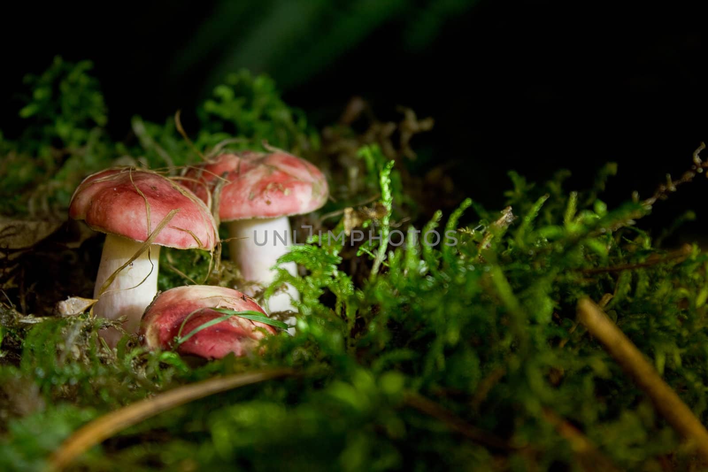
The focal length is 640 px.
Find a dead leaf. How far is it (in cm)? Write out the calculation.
Location: (74, 305)
Edges: (55, 310), (97, 301)
Size in pixels = sqrt((97 - 55)^2 + (310 - 301)^2) = 43 px
Real size: about 1.5 cm
Distance = focal length * real size / size in pixels = 640 * 1.5 / 43 = 22.3 cm
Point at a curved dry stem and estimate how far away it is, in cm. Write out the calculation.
Location: (139, 251)
Edges: (97, 297), (178, 208)
Size in pixels = sqrt((178 - 97)^2 + (297 - 208)^2) = 120 px
Real size: about 4.0 cm
Distance = focal length * real size / size in pixels = 640 * 4.0 / 120 = 21.3 cm
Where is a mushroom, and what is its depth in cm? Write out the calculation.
Location: (129, 233)
Edges: (113, 345), (151, 171)
Size in pixels = sqrt((151 - 113)^2 + (345 - 171)^2) = 178 px
Real size: about 6.2 cm
Distance = focal length * real size / size in pixels = 640 * 6.2 / 178 = 22.3 cm
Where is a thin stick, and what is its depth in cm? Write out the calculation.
Location: (646, 264)
Edges: (580, 271), (692, 250)
Size in pixels = sqrt((692 - 580)^2 + (271 - 250)^2) = 114 px
Real size: about 3.5 cm
Distance = focal length * real size / size in pixels = 640 * 3.5 / 114 = 19.6 cm
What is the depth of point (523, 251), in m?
0.20
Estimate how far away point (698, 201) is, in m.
0.29
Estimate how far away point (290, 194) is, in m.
0.26
